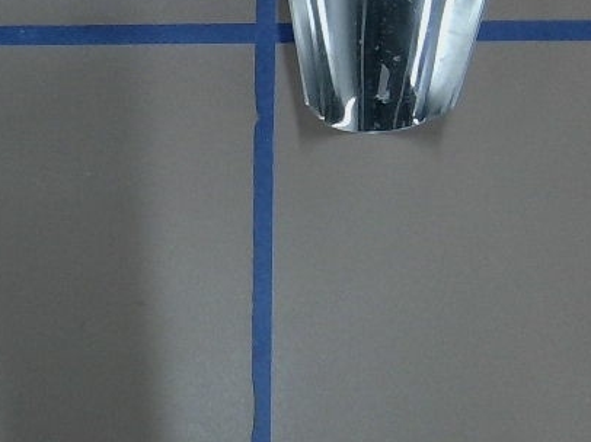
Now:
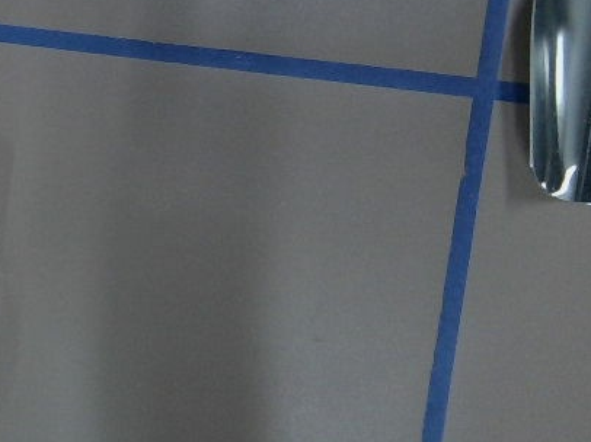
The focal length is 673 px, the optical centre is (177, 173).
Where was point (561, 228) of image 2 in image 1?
[353, 160]
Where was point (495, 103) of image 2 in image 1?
[277, 46]
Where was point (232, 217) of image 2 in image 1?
[41, 194]
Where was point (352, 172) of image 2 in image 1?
[151, 132]
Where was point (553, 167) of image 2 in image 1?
[329, 100]
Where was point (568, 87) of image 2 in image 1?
[333, 22]
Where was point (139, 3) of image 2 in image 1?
out of view
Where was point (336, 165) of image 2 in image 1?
[135, 127]
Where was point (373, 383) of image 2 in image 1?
[200, 335]
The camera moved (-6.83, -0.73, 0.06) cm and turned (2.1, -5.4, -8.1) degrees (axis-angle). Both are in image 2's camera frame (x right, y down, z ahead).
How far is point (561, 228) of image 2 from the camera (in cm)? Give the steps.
Same point in image 1: (353, 160)
Lens distortion: small
Corrected for the turn = (353, 160) rotated by (-2.1, 5.4, 8.1) degrees = (421, 215)
Parallax in x = 421 − 561 = -140 px
Pixels from centre = 421 − 177 = 244 px
Depth = (focal length × move right − pixels from centre × move ahead) / parallax = (673 × (-6.83) − 244 × 0.06) / (-140) = (-4596.59 − 14.64) / (-140) = -4611.23 / (-140) = 32.9 cm
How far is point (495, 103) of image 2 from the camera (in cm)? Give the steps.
Same point in image 1: (277, 46)
Lens distortion: small
Corrected for the turn = (277, 46) rotated by (-2.1, 5.4, 8.1) degrees = (358, 89)
Parallax in x = 358 − 495 = -137 px
Pixels from centre = 358 − 177 = 181 px
Depth = (focal length × move right − pixels from centre × move ahead) / parallax = (673 × (-6.83) − 181 × 0.06) / (-137) = (-4596.59 − 10.86) / (-137) = -4607.45 / (-137) = 33.6 cm
